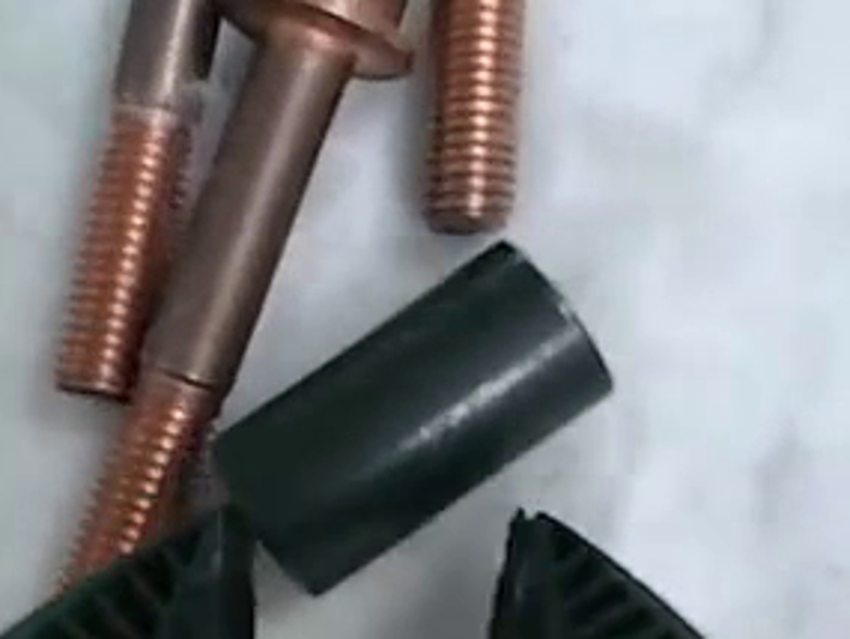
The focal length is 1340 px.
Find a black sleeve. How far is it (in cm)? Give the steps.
Position in the image: (407, 416)
Edges: (249, 530), (568, 309)
Size in the image = √((568 − 249)² + (530 − 309)²) = 388 px
Physical size ≈ 4.0 cm
Distance = focal length × physical size / size in the image = 1340 × 4.0 / 388 = 13.8 cm
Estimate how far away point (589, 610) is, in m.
0.115
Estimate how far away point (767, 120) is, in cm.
15.5
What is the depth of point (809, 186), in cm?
15.3
